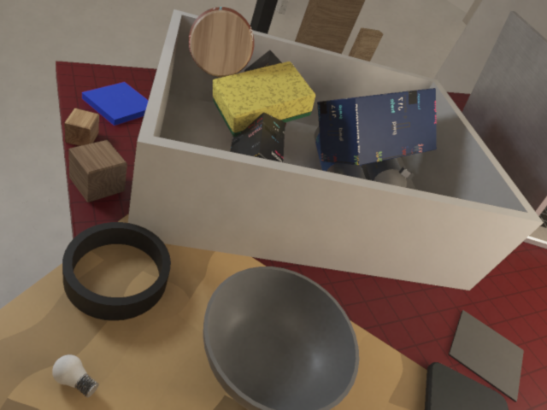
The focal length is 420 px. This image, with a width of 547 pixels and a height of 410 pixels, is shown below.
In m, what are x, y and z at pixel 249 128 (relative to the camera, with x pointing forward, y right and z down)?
(0.450, -0.026, -0.082)

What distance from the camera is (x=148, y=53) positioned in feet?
7.071

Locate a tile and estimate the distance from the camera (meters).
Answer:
[487,354], 0.449 meters

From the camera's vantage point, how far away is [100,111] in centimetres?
53.5

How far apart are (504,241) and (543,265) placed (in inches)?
7.92

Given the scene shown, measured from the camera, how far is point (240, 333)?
370mm

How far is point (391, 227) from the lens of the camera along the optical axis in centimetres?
42.7

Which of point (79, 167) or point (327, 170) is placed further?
point (327, 170)

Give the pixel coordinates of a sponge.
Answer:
(262, 96)

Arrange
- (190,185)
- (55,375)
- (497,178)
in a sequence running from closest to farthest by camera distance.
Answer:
(55,375)
(190,185)
(497,178)

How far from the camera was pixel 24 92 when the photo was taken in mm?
1620

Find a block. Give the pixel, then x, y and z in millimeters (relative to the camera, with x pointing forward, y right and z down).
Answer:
(81, 127), at (465, -219, -88)

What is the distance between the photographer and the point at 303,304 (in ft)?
1.272

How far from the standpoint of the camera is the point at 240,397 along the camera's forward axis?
286 millimetres

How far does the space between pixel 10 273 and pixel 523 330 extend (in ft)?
3.743

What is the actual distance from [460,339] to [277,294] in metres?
0.210

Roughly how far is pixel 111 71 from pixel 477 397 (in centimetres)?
61.6

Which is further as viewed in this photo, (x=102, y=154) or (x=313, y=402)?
(x=102, y=154)

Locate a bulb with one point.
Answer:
(73,375)

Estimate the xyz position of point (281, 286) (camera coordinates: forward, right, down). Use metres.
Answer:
(0.387, 0.007, 0.075)

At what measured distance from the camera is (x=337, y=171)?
1.740 ft
